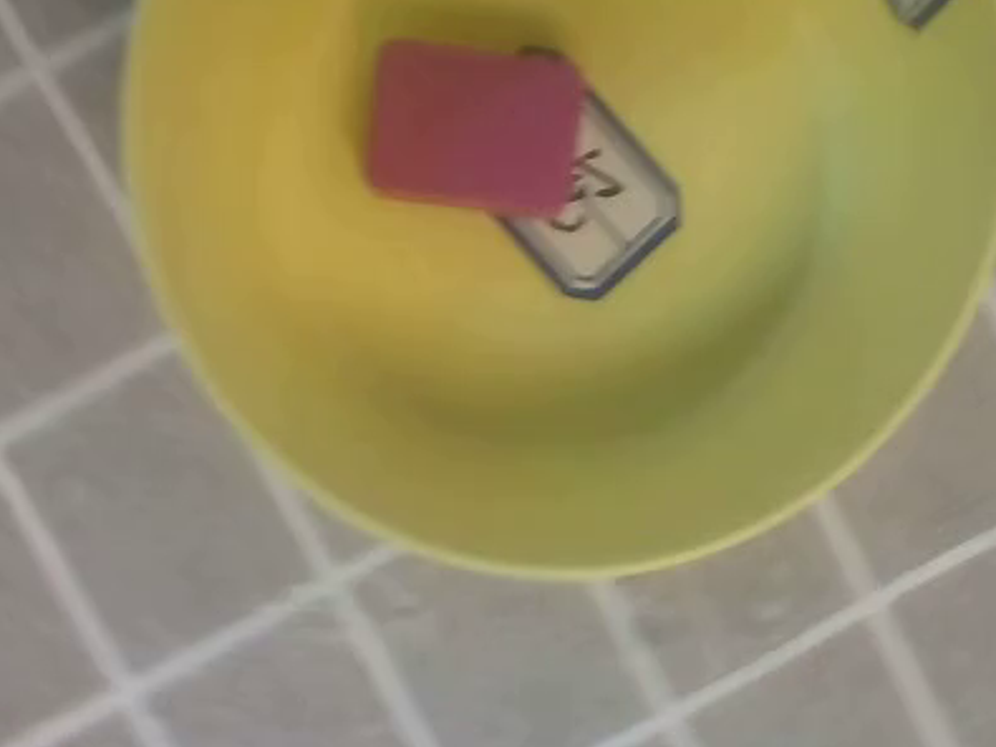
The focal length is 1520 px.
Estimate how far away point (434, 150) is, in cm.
23.7
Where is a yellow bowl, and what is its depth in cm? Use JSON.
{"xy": [508, 427], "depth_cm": 25.0}
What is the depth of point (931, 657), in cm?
25.9
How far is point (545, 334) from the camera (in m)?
0.250
